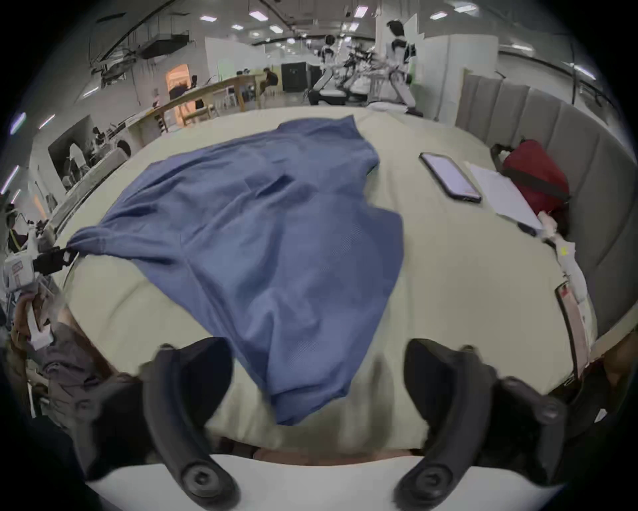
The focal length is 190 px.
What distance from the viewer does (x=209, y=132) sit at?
55.6 centimetres

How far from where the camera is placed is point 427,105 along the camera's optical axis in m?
2.199

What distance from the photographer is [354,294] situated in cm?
15.1

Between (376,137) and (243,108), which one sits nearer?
(376,137)

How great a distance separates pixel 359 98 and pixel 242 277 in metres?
4.927

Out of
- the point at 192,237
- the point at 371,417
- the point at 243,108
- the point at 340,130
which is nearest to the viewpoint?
the point at 371,417

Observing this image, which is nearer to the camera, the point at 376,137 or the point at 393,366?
the point at 393,366

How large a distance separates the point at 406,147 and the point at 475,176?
6.80 inches

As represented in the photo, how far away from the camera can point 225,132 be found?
0.506m

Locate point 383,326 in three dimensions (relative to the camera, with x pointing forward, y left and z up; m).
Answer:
(0.138, -0.052, -0.056)

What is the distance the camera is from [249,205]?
222mm

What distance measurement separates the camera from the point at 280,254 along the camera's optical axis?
17.9 cm

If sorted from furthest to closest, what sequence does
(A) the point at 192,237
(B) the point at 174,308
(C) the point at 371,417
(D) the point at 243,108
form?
(D) the point at 243,108 > (A) the point at 192,237 > (B) the point at 174,308 > (C) the point at 371,417

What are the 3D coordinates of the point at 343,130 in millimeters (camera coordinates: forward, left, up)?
(368, -56, 286)

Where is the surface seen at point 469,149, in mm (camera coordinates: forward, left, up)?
(416, -484, 344)

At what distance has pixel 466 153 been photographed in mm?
383

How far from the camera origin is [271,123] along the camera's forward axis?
51.6 cm

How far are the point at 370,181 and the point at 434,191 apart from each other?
106 mm

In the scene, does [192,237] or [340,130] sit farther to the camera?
[340,130]

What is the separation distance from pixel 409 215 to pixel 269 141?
12.93 inches

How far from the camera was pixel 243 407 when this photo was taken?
3.96 inches

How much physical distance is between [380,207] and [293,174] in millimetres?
130

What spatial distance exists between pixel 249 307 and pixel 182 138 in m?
0.941
